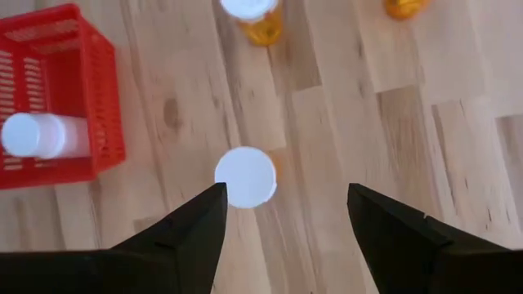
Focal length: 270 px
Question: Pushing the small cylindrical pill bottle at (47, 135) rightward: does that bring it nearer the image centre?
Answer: Yes

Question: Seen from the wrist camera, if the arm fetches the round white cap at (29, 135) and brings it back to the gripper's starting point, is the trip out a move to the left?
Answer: Yes

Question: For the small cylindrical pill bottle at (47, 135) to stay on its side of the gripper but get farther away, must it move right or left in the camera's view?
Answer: Left

